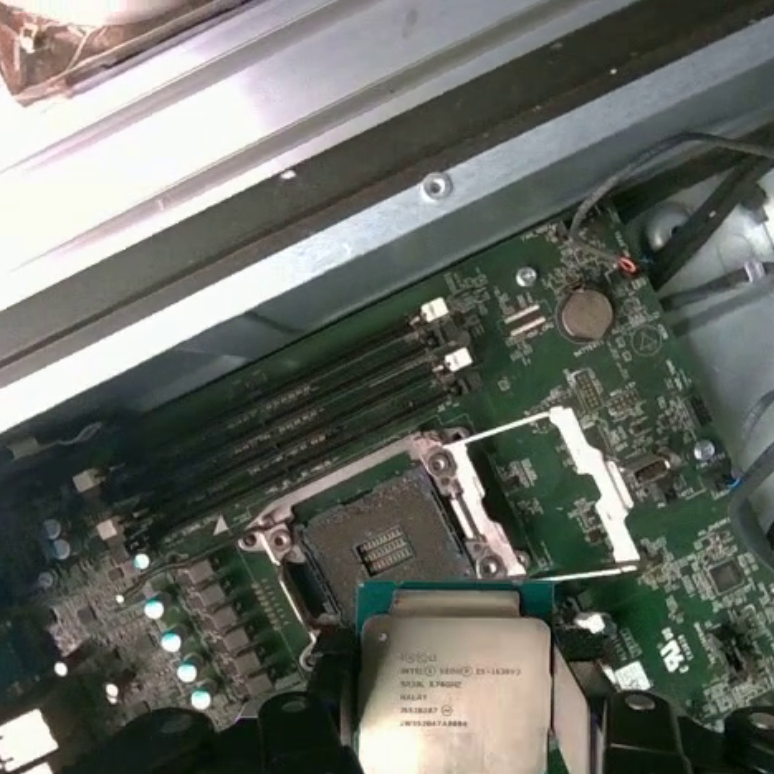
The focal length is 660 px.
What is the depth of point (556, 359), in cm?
26.5
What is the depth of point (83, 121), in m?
0.283
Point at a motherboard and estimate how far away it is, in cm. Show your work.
Position in the image: (500, 424)
Edges: (86, 711), (719, 443)
Size in pixels = √((719 − 86)² + (711 − 443)²) = 687 px
Real size ≈ 28.4 cm
Depth = focal length × real size / size in pixels = 660 × 28.4 / 687 = 27.3 cm
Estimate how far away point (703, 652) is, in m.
0.272
